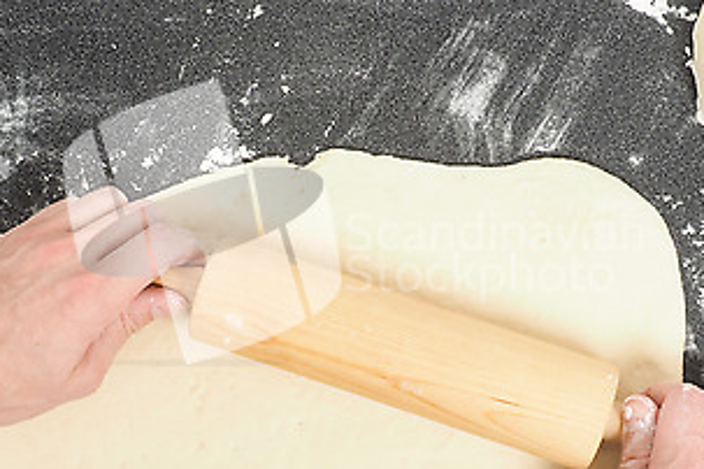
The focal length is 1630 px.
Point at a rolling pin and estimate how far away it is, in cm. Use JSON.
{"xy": [407, 354], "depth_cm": 83.8}
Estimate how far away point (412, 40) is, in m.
0.95
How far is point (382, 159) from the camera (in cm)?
94.1
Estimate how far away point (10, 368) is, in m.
0.85
